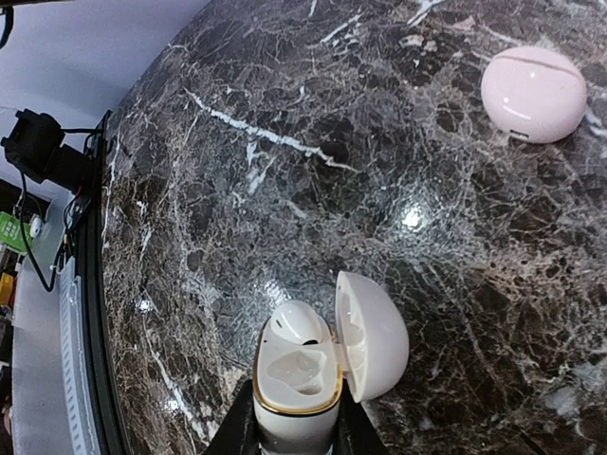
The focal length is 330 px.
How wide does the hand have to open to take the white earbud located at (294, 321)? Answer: 1.5 cm
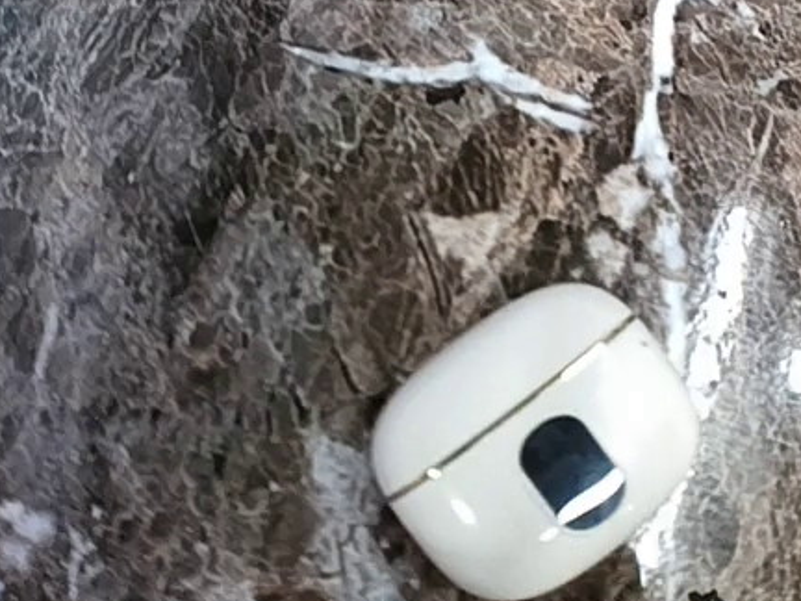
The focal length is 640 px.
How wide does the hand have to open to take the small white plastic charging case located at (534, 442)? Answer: 5.1 cm
